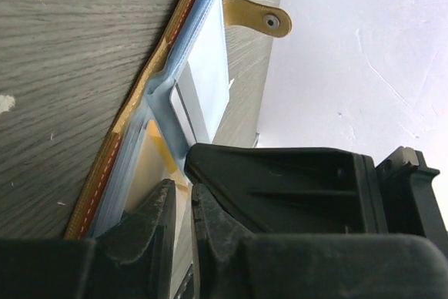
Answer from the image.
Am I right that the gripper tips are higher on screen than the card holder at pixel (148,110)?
no
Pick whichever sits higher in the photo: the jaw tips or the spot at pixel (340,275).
the jaw tips
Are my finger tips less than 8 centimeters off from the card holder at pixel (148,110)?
yes
